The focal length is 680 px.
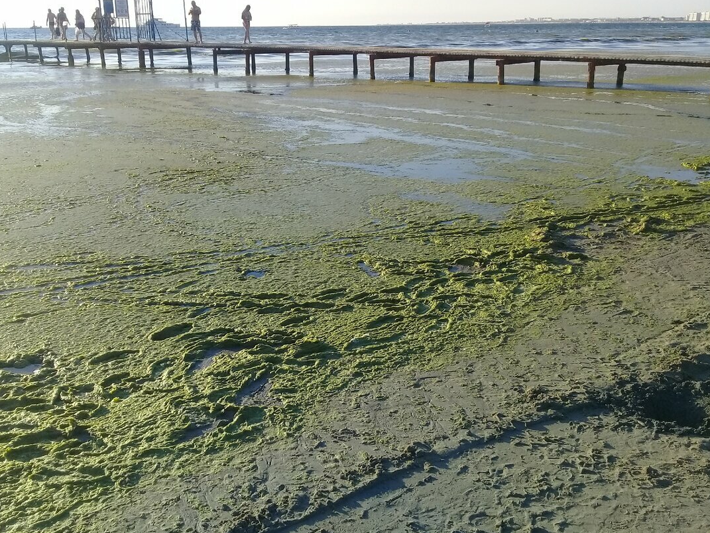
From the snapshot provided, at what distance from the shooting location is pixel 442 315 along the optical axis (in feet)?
12.6

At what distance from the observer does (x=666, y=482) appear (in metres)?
2.44

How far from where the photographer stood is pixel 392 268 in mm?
4566

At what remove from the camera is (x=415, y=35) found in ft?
239

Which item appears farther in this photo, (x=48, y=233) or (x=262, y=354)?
(x=48, y=233)

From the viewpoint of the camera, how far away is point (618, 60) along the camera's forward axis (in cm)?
1633

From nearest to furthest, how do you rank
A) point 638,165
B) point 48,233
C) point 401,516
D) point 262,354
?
point 401,516 → point 262,354 → point 48,233 → point 638,165

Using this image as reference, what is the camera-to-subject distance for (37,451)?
8.53 feet

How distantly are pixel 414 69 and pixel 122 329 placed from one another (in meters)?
22.8

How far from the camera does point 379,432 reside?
2.74m

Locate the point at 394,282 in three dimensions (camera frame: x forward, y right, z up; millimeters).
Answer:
(4347, 254, -100)

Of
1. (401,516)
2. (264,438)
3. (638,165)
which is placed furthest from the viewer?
(638,165)

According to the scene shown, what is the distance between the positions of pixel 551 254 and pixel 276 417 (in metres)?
2.74

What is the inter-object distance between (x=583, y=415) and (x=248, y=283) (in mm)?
2244

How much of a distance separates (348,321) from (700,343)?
182 centimetres

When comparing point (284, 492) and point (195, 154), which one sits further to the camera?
point (195, 154)

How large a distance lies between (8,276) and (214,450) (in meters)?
2.53

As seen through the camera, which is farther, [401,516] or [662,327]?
[662,327]

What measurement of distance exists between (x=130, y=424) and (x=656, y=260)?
144 inches

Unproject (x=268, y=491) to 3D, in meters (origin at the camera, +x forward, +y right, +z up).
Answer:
(2.40, -0.31, -0.80)

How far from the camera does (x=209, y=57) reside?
36856mm

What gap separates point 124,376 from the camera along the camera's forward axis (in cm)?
316

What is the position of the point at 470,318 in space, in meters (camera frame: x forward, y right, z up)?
(3.82, 0.65, -0.29)
